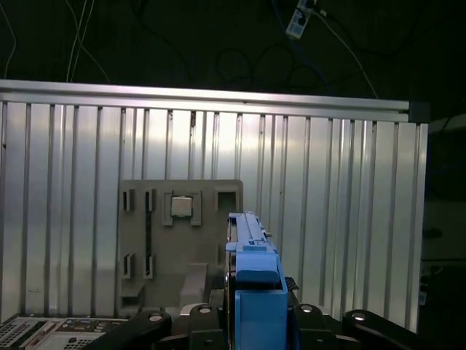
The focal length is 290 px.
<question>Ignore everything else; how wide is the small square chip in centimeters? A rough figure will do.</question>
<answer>3</answer>
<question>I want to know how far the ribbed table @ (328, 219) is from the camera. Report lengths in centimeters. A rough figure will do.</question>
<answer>51</answer>
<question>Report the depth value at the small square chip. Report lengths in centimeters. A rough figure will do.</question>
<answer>48</answer>
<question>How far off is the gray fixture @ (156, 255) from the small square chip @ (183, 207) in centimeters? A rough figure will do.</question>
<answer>10</answer>
